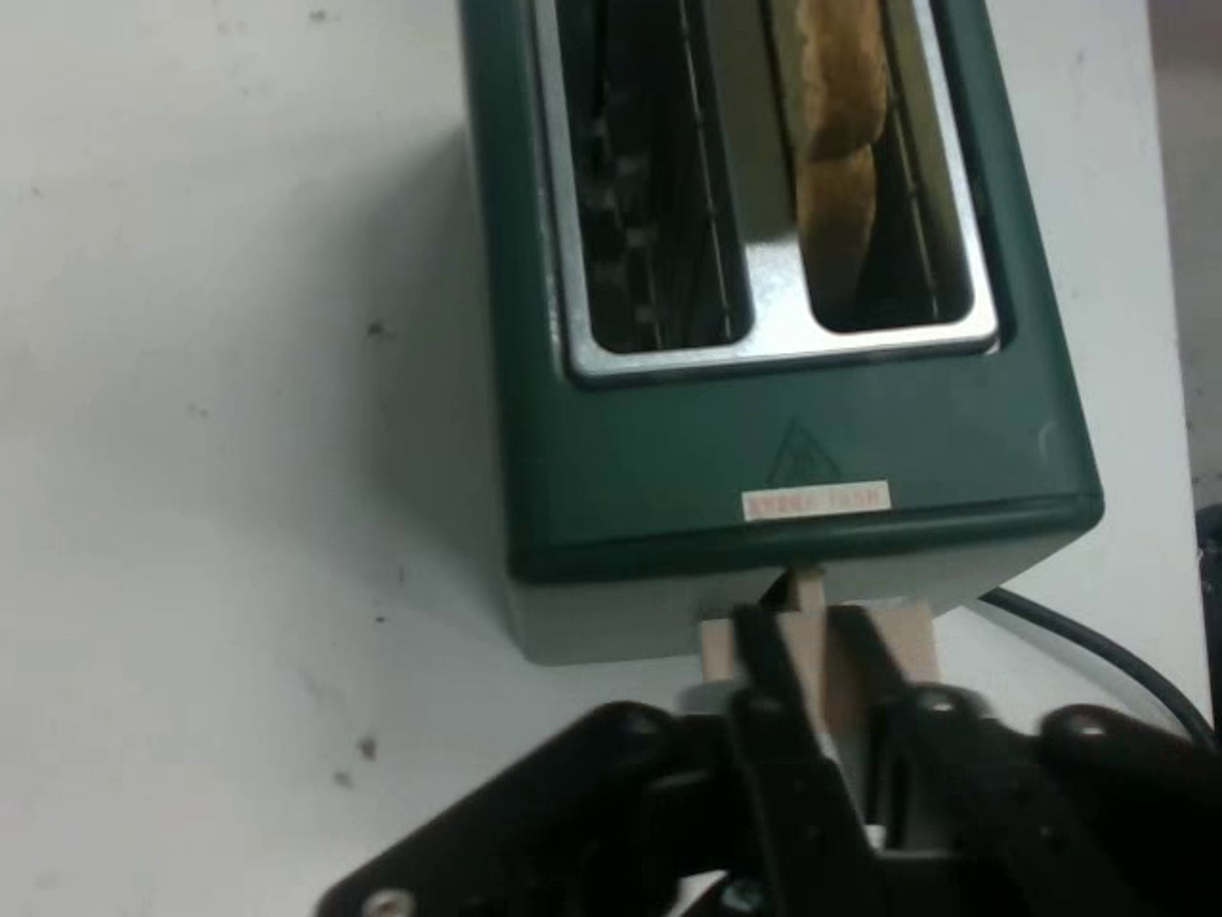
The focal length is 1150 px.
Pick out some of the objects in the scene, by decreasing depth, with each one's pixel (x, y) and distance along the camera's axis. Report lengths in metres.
1. green toaster: [684, 428], 0.252 m
2. bread slice: [831, 54], 0.230 m

